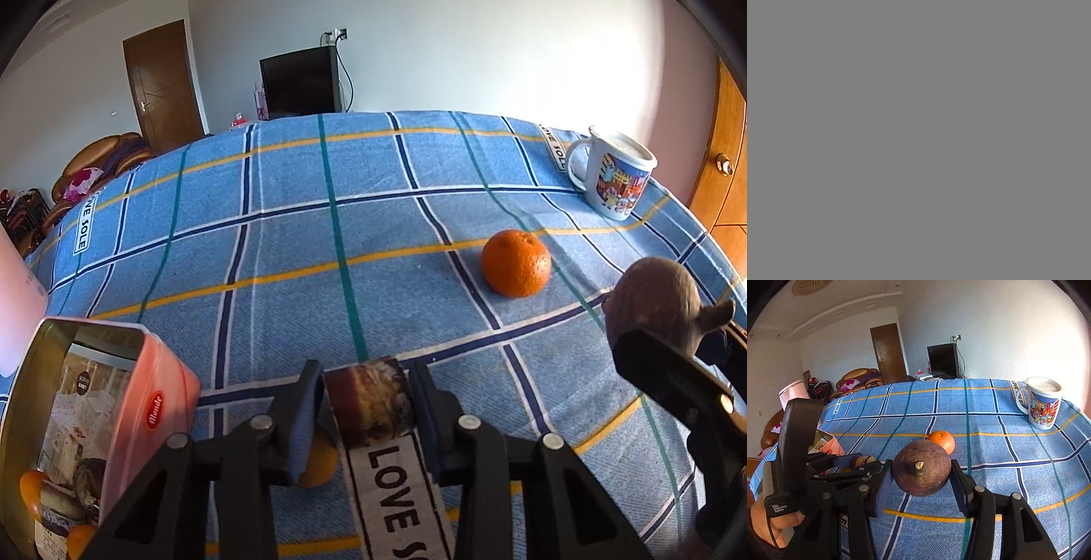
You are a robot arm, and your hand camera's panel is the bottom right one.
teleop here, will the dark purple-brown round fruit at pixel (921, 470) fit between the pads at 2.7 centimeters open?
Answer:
no
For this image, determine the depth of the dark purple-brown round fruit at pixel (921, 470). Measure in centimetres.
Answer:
8.9
